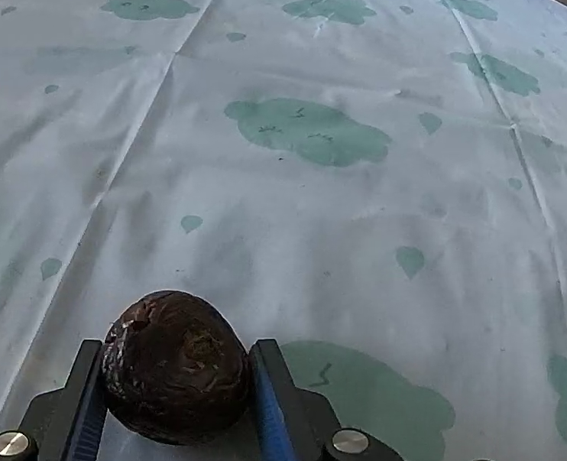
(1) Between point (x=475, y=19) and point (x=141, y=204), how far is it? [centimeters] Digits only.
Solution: 32
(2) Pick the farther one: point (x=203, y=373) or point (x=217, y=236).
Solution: point (x=217, y=236)
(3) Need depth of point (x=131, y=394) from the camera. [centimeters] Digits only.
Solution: 10
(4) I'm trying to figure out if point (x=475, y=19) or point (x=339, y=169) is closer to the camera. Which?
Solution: point (x=339, y=169)
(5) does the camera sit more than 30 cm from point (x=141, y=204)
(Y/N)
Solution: N
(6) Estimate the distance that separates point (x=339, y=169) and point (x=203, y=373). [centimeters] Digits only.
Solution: 11
